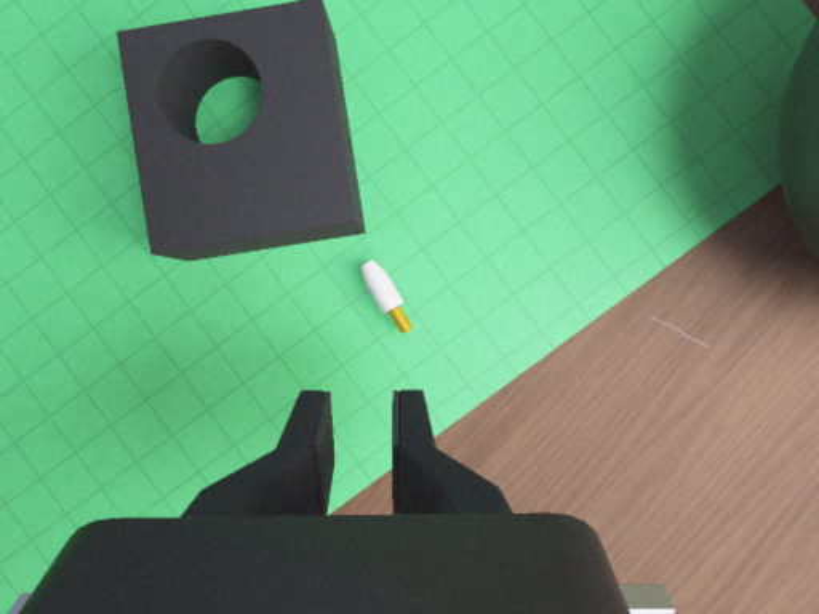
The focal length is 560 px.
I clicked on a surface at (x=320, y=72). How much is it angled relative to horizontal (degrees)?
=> 0
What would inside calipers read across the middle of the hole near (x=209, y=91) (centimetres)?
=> 4
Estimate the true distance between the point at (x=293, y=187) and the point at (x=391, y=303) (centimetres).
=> 6
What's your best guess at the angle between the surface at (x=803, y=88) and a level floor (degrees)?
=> 83
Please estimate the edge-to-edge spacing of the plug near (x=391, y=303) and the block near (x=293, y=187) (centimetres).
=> 1
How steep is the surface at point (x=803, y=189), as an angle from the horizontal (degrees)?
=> 80
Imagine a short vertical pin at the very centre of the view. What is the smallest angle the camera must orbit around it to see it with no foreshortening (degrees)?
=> 89
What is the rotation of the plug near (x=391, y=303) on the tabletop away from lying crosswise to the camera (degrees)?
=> 59
